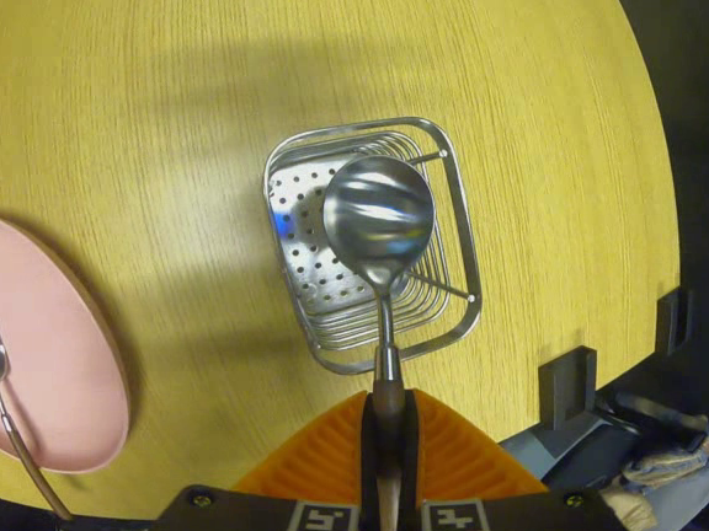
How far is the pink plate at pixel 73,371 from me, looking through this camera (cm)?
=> 21.2cm
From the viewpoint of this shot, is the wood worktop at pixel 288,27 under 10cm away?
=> No
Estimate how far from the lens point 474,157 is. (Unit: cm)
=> 26.9cm
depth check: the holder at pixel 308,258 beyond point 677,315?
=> No
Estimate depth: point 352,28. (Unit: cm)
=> 23.5cm
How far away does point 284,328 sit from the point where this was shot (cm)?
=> 25.4cm
